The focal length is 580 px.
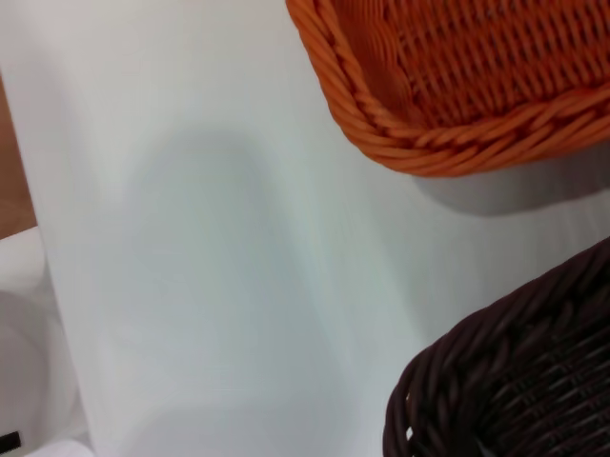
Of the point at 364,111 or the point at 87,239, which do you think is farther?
the point at 87,239

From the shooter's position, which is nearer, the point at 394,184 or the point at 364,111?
the point at 364,111

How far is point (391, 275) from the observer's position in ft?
0.852

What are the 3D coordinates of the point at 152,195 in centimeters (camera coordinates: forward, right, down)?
(29.6, -8.2, -1.8)

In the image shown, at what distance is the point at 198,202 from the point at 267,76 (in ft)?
0.225

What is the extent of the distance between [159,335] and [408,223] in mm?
146

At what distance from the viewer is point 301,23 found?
0.193 meters

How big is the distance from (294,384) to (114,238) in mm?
125

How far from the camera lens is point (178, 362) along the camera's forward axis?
30.7cm

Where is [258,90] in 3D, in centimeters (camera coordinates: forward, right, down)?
(26.6, -2.4, -6.4)

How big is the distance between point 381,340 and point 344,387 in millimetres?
31

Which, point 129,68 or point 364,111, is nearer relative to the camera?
point 364,111

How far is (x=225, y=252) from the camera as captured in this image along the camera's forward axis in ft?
0.916

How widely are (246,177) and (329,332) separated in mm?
82

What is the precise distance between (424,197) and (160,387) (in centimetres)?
17.5

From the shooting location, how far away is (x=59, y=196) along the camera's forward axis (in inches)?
12.83

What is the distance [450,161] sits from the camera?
18.0cm

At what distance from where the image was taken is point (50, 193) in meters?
0.328

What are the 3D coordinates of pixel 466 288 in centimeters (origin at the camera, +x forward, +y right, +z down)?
(25.5, 6.8, 2.6)

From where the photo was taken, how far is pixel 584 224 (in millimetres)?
248

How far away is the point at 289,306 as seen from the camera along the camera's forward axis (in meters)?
0.269
